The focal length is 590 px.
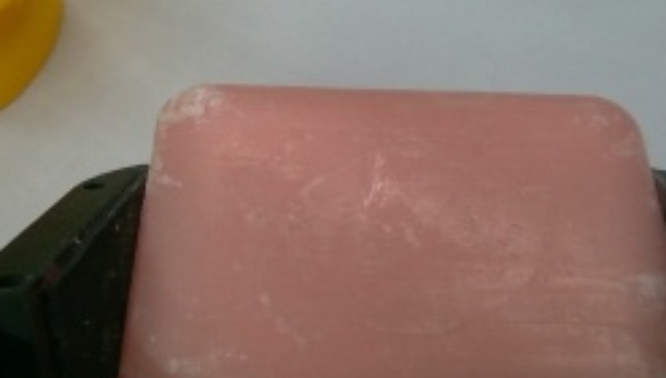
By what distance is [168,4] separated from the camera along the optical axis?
0.167 m

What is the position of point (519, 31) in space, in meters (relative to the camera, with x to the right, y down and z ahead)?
(0.050, -0.043, 0.156)

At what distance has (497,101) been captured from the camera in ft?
0.292

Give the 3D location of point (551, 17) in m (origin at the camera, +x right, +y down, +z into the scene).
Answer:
(0.060, -0.047, 0.158)

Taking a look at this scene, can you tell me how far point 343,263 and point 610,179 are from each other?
0.040 meters

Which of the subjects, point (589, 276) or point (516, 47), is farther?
point (516, 47)

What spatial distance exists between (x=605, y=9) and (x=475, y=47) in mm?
39

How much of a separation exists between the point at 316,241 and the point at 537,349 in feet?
0.103

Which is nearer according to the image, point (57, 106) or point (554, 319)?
point (554, 319)

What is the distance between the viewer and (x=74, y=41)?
0.162 meters

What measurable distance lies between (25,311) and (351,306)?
3.7cm

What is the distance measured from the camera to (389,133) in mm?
85

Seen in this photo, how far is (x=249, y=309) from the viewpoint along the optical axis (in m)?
0.075

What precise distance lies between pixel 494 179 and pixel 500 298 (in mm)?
17

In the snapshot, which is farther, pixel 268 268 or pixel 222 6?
pixel 222 6

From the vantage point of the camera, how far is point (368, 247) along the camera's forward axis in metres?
0.078

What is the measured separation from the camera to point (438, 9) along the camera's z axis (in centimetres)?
16.1

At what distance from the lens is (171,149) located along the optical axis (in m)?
0.086

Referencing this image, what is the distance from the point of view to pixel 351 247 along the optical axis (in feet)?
0.257

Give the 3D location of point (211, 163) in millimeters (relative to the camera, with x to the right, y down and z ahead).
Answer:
(-17, -4, 84)

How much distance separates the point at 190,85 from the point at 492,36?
8.1cm
